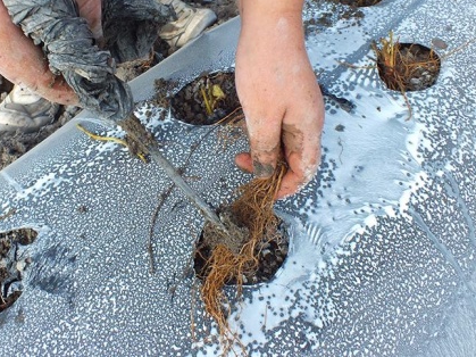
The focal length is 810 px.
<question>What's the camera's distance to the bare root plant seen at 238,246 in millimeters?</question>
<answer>742</answer>
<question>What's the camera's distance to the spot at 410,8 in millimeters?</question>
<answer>925</answer>
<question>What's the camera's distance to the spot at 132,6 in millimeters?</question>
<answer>868</answer>
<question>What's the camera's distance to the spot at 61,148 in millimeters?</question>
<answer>850</answer>
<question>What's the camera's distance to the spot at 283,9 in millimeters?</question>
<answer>691</answer>
